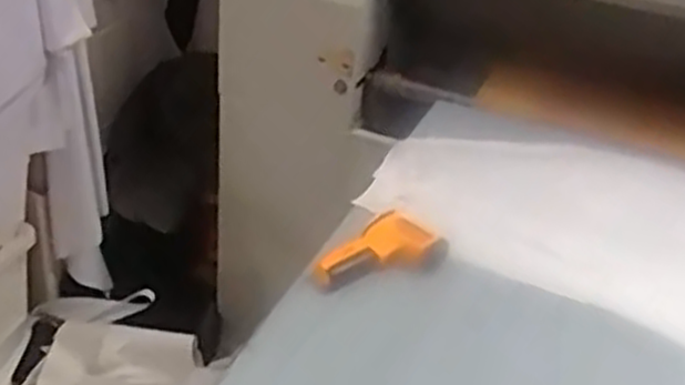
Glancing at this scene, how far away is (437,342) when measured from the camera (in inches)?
36.96

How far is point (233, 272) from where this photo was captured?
5.887 feet

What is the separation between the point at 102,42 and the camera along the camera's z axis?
2.113 metres

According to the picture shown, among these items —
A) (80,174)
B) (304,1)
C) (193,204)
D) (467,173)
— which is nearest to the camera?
(467,173)

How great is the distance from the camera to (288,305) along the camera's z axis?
91.1cm

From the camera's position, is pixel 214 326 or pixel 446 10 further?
pixel 214 326

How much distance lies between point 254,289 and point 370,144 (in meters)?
0.450

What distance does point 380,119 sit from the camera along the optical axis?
152.8 centimetres

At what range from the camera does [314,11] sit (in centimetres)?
147.9

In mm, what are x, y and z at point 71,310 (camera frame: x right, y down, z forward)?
(-603, 262, 1877)

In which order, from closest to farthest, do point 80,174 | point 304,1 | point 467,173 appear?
point 467,173 < point 304,1 < point 80,174

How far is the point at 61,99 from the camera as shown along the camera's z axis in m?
1.627

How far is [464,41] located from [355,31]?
241 mm

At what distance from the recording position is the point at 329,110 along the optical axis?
1521 mm

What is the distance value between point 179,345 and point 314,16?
726mm

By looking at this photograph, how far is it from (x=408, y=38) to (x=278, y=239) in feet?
1.521

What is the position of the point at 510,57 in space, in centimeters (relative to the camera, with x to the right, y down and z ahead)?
(30.7, -24.7, 158.3)

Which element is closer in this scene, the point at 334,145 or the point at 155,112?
the point at 334,145

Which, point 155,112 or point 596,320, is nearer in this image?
point 596,320

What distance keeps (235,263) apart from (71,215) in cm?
37.0

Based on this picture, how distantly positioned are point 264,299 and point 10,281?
0.540 meters

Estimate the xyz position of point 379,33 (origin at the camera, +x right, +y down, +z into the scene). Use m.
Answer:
(0.069, -0.297, 1.609)

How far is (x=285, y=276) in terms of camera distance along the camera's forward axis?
1713mm
